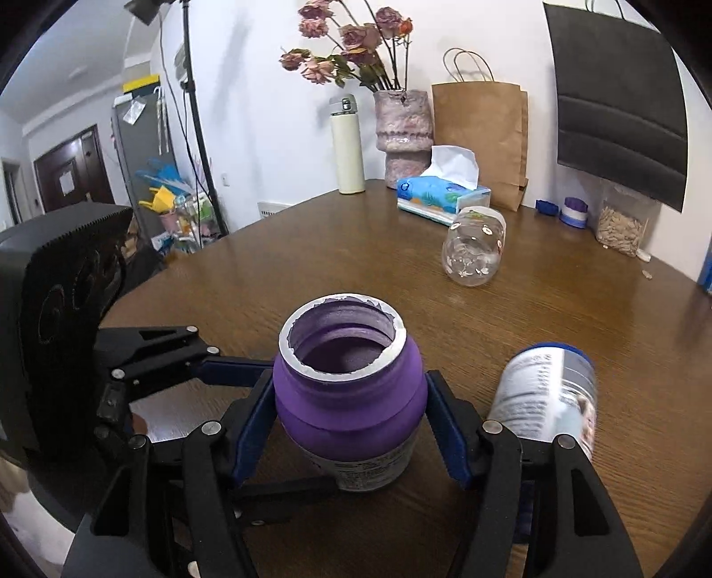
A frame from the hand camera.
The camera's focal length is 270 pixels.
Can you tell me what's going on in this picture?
A black gripper is holding an open purple container over a brown wooden table that has various household items on it.

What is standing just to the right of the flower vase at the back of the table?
A brown paper bag with handles

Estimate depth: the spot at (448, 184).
Close to 0.383m.

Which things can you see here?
There is a purple container, a can, a clear jar, a tissue pack, a pale bottle, a vase of flowers, a paper bag and a gripper on or around a table.

